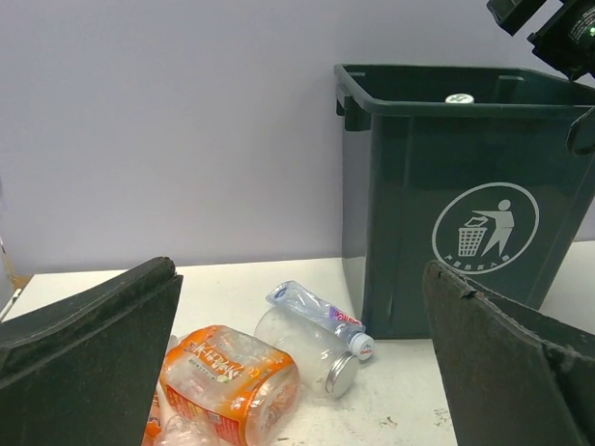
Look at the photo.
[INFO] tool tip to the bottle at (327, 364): 367 mm
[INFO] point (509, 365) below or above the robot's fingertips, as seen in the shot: below
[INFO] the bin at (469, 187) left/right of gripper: right
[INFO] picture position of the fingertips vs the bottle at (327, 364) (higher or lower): higher
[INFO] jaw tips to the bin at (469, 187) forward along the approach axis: 241 mm
